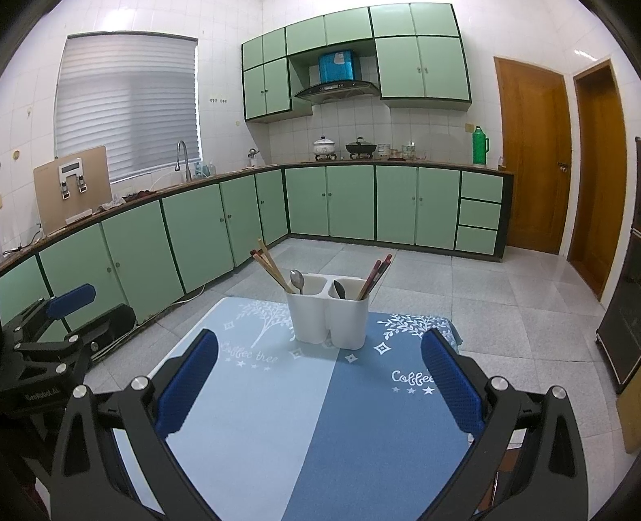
Seen from the camera, pixel (361, 276) lies at a depth of one hundred seventy-eight centimetres.
Pixel (132, 110) is more remote from the camera than pixel (291, 431) by ninety-nine centimetres.
By my estimate, pixel (456, 449) is twenty-three centimetres from the camera.
Depth comparison of pixel (384, 463) and pixel (348, 236): the farther is pixel (348, 236).
The image puts pixel (510, 153) at a depth of one hundred seventy-six centimetres.
Measured point to point, pixel (348, 236) and pixel (291, 431) are two hundred sixteen centimetres apart.
